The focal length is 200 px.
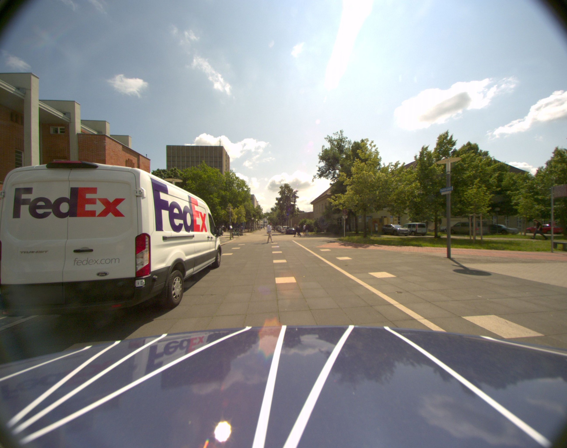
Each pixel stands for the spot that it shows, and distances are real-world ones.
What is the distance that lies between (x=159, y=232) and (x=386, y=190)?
1687cm

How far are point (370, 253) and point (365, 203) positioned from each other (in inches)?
364

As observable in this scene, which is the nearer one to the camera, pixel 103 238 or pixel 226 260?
pixel 103 238

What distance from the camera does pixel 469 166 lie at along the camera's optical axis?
1676cm

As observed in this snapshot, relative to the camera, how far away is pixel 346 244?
48.4ft

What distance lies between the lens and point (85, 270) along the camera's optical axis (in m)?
2.72

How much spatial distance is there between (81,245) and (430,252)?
43.0ft

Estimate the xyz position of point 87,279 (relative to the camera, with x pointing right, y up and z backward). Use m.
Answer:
(-2.67, -0.72, -2.70)

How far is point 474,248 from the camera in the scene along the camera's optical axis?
37.0 feet

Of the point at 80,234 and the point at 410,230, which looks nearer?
the point at 80,234

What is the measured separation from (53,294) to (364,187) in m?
17.3

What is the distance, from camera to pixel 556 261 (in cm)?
792

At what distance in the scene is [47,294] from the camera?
8.56 ft

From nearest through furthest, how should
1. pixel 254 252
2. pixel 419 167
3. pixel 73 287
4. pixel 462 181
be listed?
pixel 73 287, pixel 254 252, pixel 462 181, pixel 419 167

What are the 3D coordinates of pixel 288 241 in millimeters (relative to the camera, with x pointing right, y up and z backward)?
(410, -1533, -19502)

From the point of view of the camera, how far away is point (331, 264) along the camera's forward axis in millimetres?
8029

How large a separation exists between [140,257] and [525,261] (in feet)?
41.9

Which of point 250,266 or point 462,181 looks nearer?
point 250,266

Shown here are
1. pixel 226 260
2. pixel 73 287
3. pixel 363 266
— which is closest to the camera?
pixel 73 287

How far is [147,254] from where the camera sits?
10.1 ft

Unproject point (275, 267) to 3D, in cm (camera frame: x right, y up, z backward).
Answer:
(-36, -163, -789)

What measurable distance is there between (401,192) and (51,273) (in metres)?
18.0

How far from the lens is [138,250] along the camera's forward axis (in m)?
2.93
